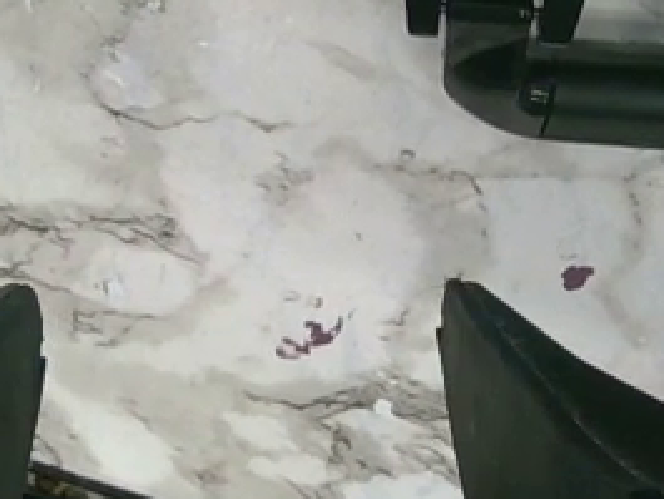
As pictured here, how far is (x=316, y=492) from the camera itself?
0.345 meters

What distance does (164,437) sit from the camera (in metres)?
0.341

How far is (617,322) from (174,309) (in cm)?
13.4

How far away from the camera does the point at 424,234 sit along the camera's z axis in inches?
11.21

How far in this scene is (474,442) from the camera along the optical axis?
0.124 m

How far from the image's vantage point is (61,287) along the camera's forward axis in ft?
1.026

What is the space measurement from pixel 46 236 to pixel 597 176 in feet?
0.542

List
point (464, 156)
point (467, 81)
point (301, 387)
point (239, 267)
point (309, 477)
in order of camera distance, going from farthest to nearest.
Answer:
point (309, 477), point (301, 387), point (239, 267), point (464, 156), point (467, 81)

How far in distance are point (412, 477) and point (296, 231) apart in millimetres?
100

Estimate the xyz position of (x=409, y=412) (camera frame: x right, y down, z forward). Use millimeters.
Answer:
(24, 52, 321)

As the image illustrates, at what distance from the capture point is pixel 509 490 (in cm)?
10.6

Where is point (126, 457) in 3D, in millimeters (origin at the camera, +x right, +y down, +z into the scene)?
(-73, 73, 349)

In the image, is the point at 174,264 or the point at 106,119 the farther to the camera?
the point at 174,264

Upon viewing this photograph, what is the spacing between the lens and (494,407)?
111 millimetres

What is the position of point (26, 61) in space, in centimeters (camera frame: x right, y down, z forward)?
(-8.7, -5.3, 27.2)

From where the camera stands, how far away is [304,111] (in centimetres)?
26.9

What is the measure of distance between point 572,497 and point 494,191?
0.195 m

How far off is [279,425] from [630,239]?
0.129 m

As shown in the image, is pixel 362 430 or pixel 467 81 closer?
pixel 467 81

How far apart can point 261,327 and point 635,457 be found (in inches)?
9.18

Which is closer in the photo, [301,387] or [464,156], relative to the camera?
[464,156]

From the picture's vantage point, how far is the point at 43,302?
0.317 meters

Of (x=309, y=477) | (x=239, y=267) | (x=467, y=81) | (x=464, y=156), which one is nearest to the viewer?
(x=467, y=81)
